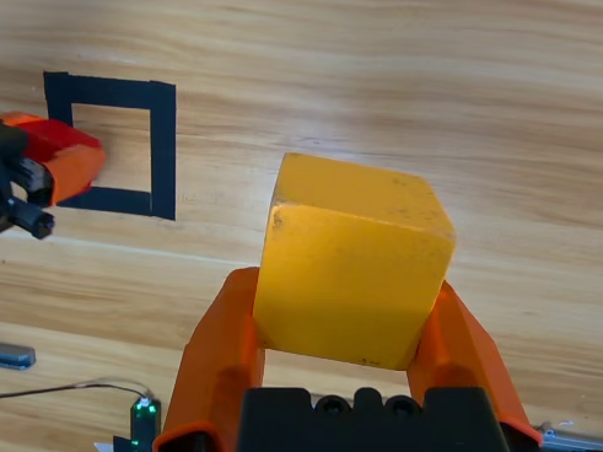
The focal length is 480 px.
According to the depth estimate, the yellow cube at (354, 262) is 111 mm from the camera.
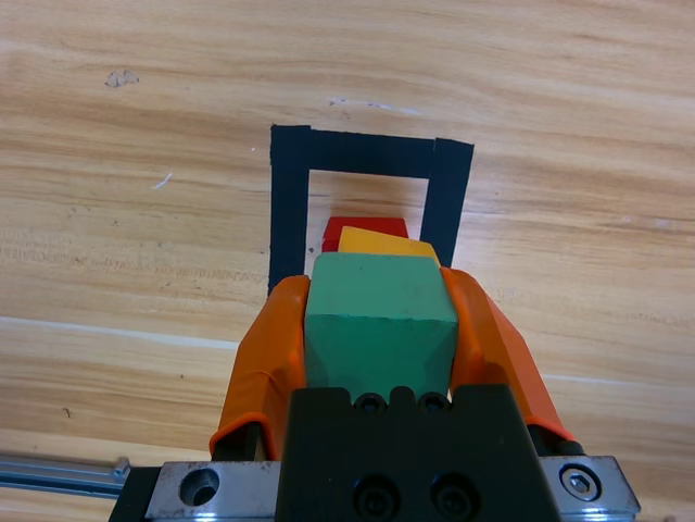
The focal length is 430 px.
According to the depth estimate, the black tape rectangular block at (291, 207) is 231 mm from the camera.
